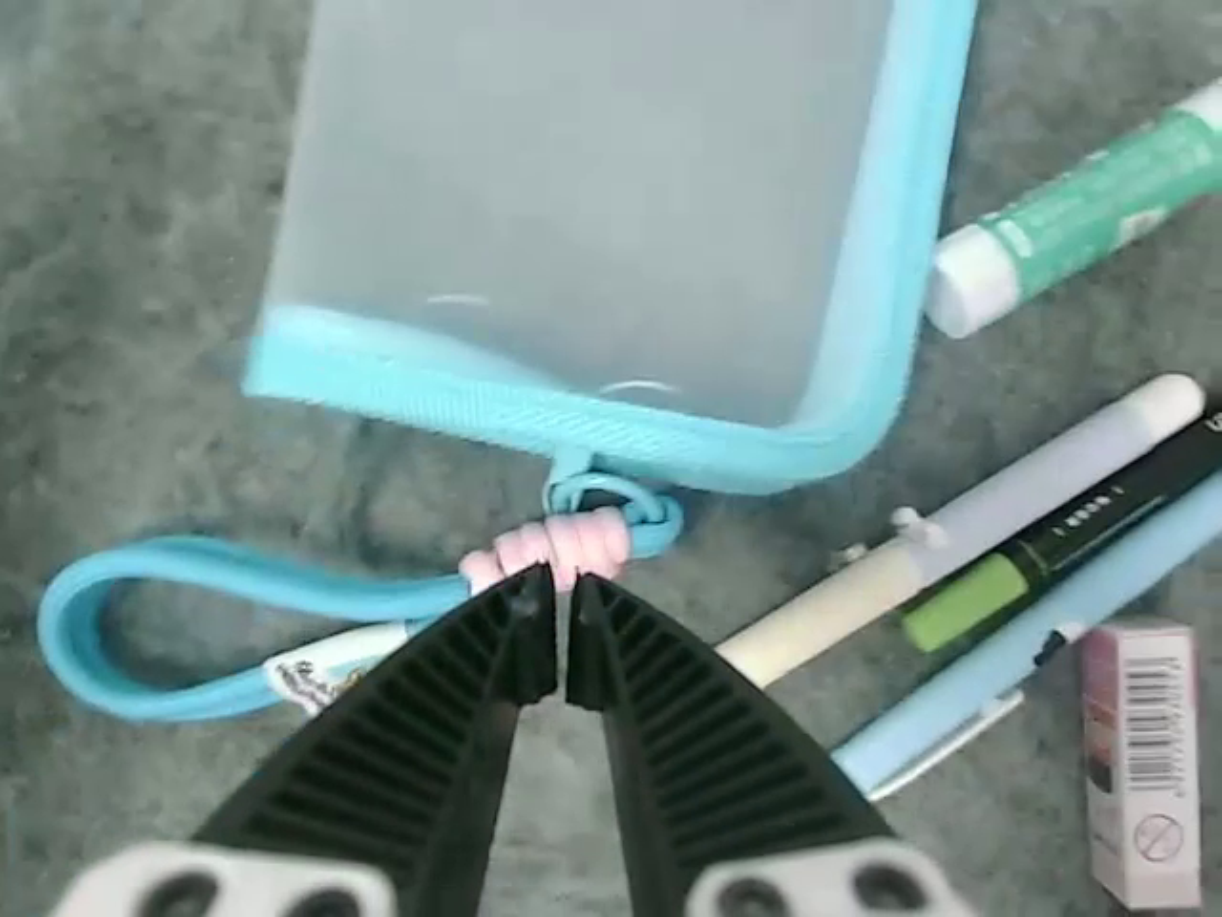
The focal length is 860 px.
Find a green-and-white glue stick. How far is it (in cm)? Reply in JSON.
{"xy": [1089, 201], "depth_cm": 17.4}
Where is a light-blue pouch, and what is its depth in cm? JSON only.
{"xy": [594, 213], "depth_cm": 18.4}
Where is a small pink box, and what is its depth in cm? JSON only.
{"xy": [1144, 767], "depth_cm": 17.8}
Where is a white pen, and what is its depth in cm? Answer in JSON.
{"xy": [955, 554], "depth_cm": 18.2}
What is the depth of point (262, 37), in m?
0.181
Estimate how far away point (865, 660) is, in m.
0.190
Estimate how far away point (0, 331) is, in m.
0.181
